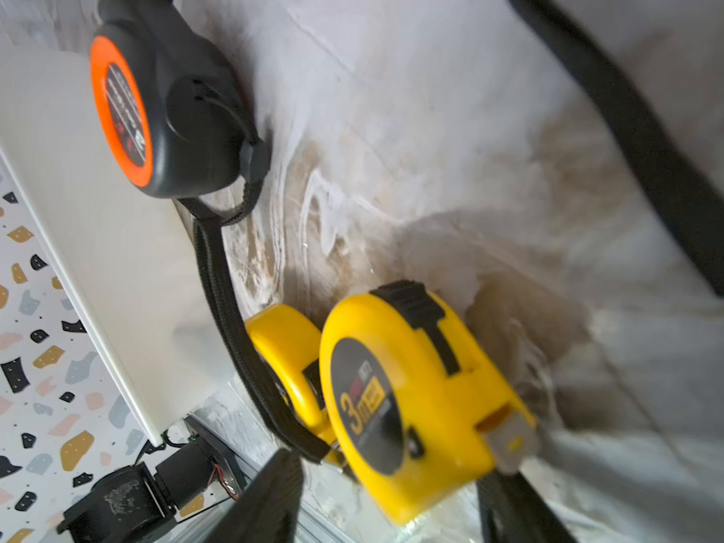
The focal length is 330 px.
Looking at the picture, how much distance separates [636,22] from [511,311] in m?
0.056

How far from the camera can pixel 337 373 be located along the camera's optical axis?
0.315ft

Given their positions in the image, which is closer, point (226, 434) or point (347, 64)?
point (347, 64)

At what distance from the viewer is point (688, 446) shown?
0.062 m

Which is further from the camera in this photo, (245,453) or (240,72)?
(245,453)

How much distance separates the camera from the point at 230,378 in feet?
0.738

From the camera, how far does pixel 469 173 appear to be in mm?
77

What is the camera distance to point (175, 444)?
1.839 ft

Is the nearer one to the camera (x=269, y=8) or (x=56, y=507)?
(x=269, y=8)

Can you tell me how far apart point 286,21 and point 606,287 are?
10.9 cm

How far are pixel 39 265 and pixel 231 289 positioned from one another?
0.738 m

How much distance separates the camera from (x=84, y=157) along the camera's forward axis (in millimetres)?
189

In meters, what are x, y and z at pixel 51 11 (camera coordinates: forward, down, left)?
(0.277, -0.184, 0.234)

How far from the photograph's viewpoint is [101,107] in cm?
13.3

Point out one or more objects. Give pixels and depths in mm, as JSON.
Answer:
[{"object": "yellow tape measure", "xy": [409, 405], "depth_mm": 72}]

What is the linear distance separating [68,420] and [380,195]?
0.820 meters

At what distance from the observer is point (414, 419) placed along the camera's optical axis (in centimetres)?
7.1

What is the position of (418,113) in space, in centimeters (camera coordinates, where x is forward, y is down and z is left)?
(8.1, -3.6, -1.4)
